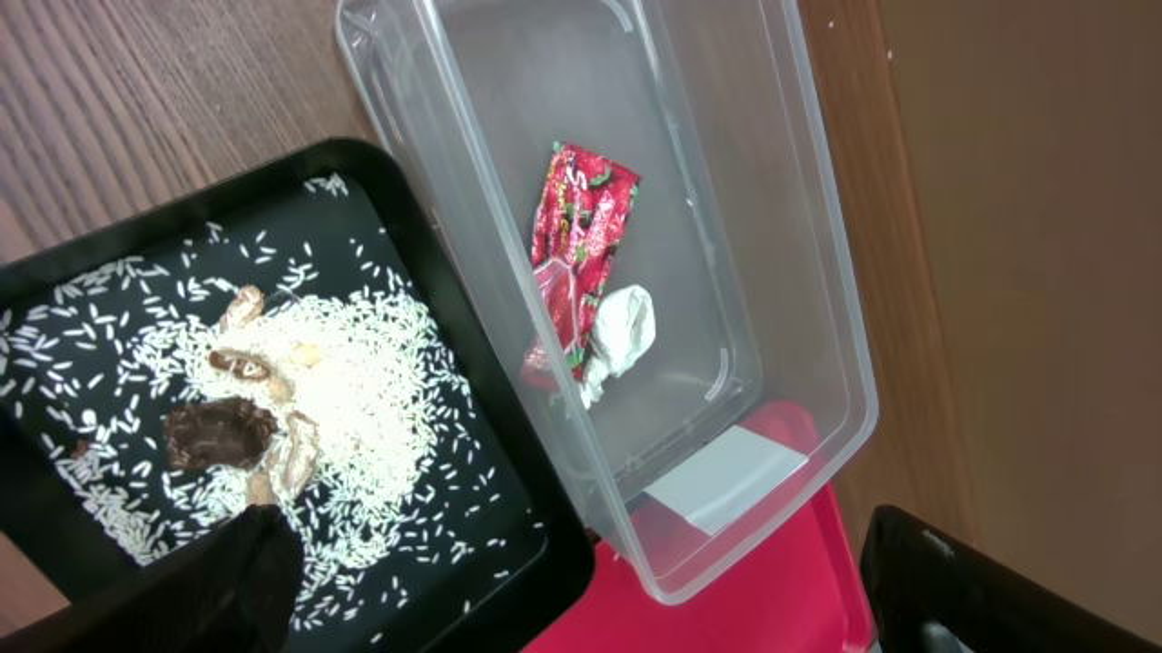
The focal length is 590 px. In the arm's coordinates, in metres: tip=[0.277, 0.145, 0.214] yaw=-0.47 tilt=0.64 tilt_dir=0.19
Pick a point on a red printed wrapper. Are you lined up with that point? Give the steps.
Red printed wrapper: pixel (590, 184)
Spot straight below the gripper: (347, 360)
Error right in the image ≈ 0.129 m
Error up in the image ≈ 0.095 m
Image right, in the arm's axes = (cos(yaw), sin(yaw)) = (cos(-0.47), sin(-0.47)) = (0.892, -0.453)
Image up, in the arm's axes = (-sin(yaw), cos(yaw)) = (0.453, 0.892)
Move = error right × image right + error up × image up = 0.129 × (0.892, -0.453) + 0.095 × (0.453, 0.892) = (0.158, 0.026) m
New position = tip + move = (0.277, 0.145) + (0.158, 0.026) = (0.435, 0.171) m
Length of the move = √(0.158² + 0.026²) = 0.160 m
Lined up (within 0.02 m)? 0.160 ≥ 0.02, so no
